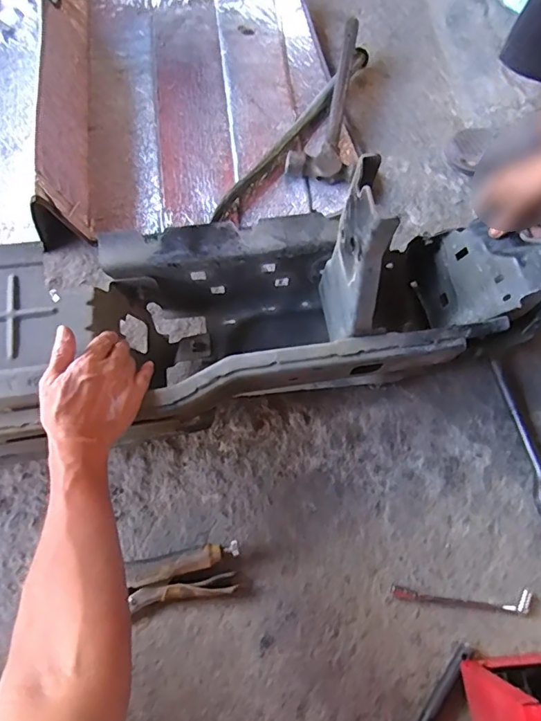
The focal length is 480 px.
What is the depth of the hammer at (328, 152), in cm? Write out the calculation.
Edge pixels: (350, 17), (334, 181)
Real span parallel to the image plane ≈ 29.9 cm
Span in the image = √((350 - 334)² + (181 - 17)²) = 165 px
Depth = focal length × real span / span in the image = 480 × 29.9 / 165 = 87.0 cm
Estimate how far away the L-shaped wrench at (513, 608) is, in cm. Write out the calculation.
Edge pixels: (393, 596), (534, 599)
Real span parallel to the image plane ≈ 17.1 cm
Span in the image = √((534 - 393)² + (599 - 596)²) = 141 px
Depth = focal length × real span / span in the image = 480 × 17.1 / 141 = 58.2 cm
